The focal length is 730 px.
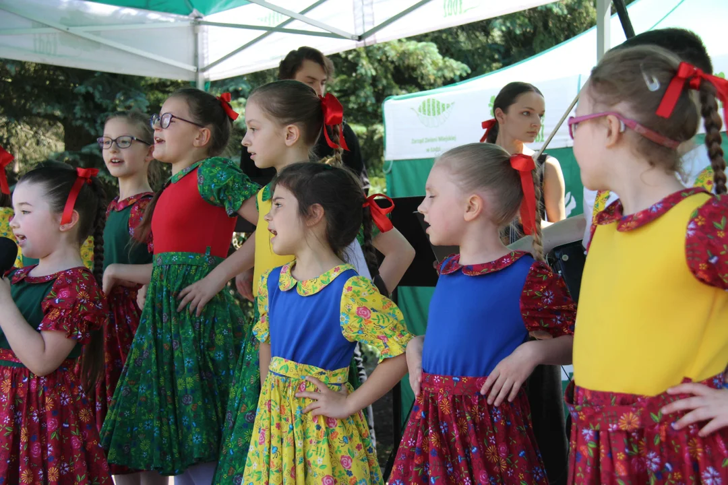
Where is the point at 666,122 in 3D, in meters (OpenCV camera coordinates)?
(0.63, -0.25, 1.53)

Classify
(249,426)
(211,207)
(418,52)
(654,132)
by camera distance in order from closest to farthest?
1. (654,132)
2. (249,426)
3. (211,207)
4. (418,52)

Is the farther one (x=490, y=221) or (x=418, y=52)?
(x=418, y=52)

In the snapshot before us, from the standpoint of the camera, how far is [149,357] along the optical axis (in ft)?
9.20

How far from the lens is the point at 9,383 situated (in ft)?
8.11

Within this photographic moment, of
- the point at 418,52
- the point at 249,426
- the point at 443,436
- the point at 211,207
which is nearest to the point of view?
the point at 443,436

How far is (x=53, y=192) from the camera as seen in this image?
2732mm

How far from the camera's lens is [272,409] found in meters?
2.16

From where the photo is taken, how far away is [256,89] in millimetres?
2773

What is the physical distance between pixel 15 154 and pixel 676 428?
8.45 metres

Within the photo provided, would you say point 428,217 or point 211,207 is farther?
point 211,207

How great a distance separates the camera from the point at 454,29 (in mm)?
12234

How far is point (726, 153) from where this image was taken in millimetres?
4371

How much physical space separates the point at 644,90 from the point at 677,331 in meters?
0.50

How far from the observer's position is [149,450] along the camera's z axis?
2727 millimetres

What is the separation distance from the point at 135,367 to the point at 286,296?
0.88 m

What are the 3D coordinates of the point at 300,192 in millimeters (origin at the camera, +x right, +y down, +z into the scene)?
(-196, -154, 2283)

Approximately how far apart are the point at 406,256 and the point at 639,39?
1128 mm

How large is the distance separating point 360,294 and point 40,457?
1.23m

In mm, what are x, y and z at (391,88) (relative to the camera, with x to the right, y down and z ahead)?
(417, -2297, 10953)

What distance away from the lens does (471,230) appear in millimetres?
2057

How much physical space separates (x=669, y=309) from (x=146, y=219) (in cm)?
224

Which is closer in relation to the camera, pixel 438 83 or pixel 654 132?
pixel 654 132
